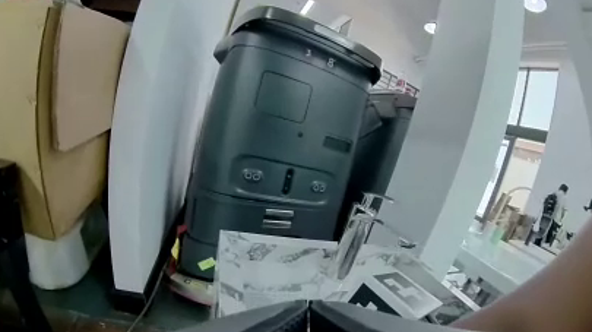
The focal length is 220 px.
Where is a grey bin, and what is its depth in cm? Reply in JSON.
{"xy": [285, 130], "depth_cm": 65.1}
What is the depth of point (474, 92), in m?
0.482
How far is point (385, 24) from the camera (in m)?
3.917
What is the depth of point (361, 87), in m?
0.719
